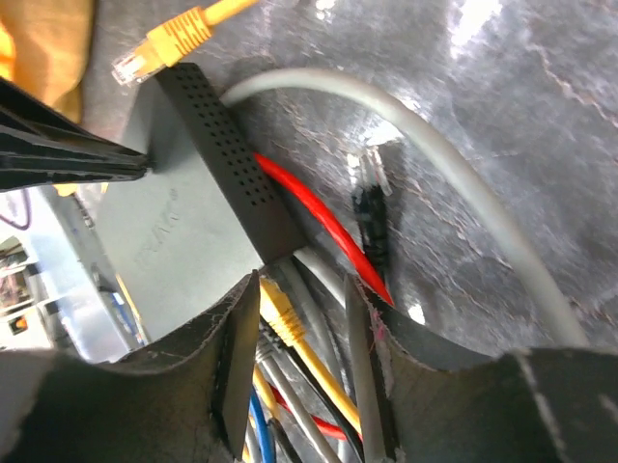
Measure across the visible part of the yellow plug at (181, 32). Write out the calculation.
Physical size ≈ 1.3 cm
Edge pixels: (171, 19), (193, 49)
Apparent size = √((193 − 171)² + (49 − 19)²) = 37 px
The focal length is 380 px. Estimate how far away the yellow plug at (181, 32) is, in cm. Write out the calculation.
Distance = focal length × physical size / apparent size = 380 × 1.3 / 37 = 13.4 cm
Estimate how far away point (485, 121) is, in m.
0.11
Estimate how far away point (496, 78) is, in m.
0.10
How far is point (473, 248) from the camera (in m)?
0.12
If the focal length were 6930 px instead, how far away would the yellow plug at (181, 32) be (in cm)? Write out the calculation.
Distance = focal length × physical size / apparent size = 6930 × 1.3 / 37 = 243.5 cm
